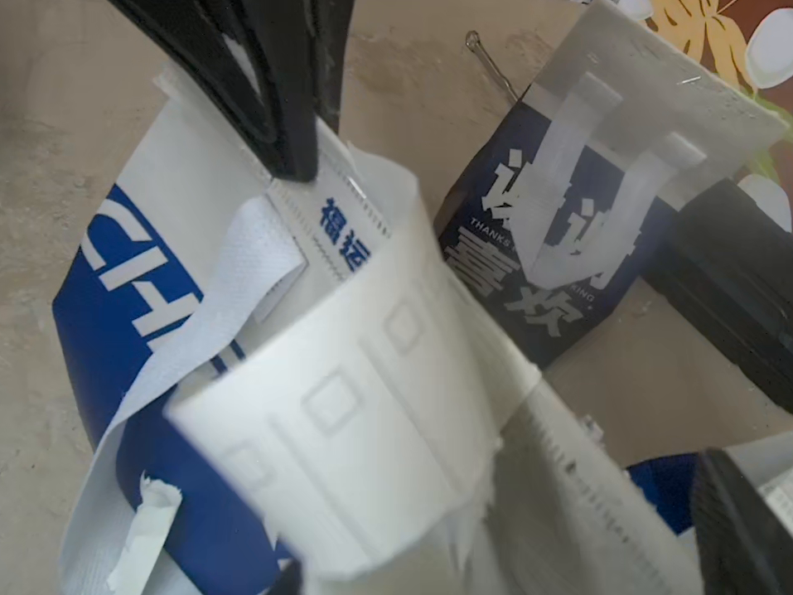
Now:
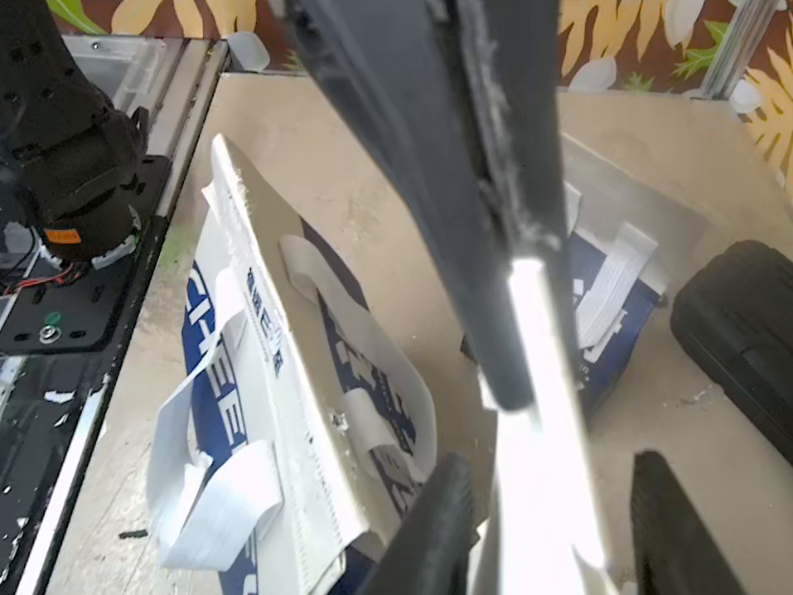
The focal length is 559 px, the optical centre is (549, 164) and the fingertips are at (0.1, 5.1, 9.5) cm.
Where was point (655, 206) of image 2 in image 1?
[724, 115]
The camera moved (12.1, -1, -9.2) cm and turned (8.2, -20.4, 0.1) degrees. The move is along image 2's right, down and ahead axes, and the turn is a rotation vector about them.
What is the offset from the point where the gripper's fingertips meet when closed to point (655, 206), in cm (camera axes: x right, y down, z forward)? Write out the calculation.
Same point in image 1: (724, 115)
Lens distortion: small
Without the rotation = (724, 115) rotated by (-8.2, 20.4, -0.1) degrees = (982, 194)
Disparity in x = 982 - 655 = 327 px
Pixels from centre = 982 - 549 = 433 px
Depth = (focal length * move right - pixels from centre * move ahead) / disparity = (559 * 12.1 - 433 * (-9.2)) / 327 = (6763.9 - (-3983.6)) / 327 = 10747.5 / 327 = 32.9 cm
Right of the camera ≈ 6.2 cm
Down from the camera ≈ 2.3 cm
From the fingertips = (right, down, depth) - fingertips = (6.2, 2.3, 32.9) - (0.1, 5.1, 9.5) = (6.1, -2.8, 23.4) cm
Would the fingertips close on that exact spot? no
